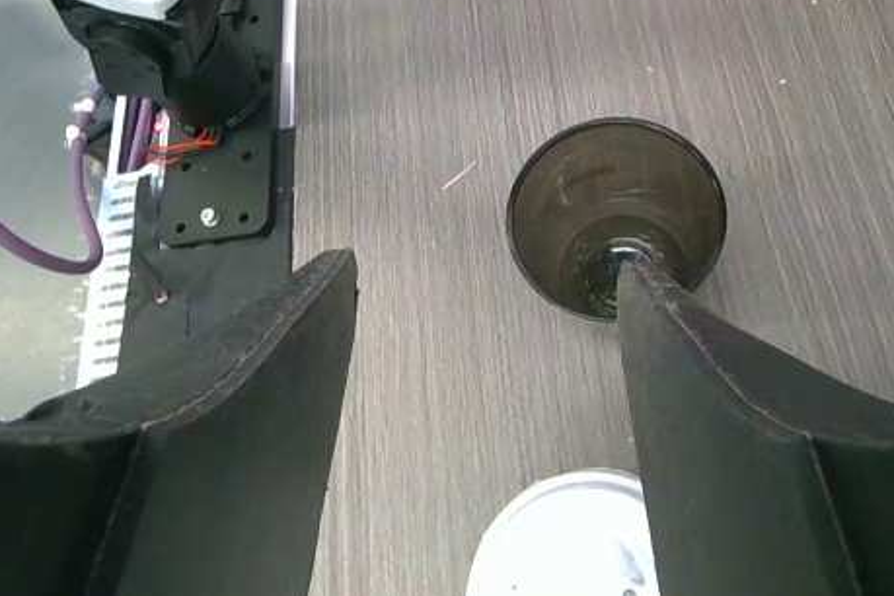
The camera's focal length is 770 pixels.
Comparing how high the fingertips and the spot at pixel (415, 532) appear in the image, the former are higher.
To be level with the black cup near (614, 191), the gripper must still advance 15 centimetres.
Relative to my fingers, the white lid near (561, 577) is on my right.
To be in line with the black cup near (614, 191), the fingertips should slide 6 centimetres to the right.
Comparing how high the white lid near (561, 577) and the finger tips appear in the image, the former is lower.
